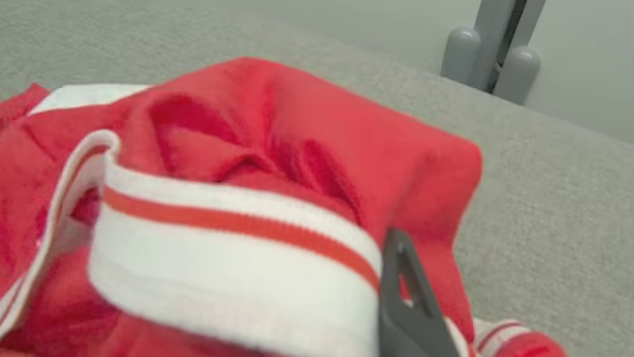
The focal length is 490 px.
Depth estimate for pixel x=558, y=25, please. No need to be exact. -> approx. 501 millimeters
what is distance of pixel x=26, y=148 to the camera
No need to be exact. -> approx. 153 millimeters
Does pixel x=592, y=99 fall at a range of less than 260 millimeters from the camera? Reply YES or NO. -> NO
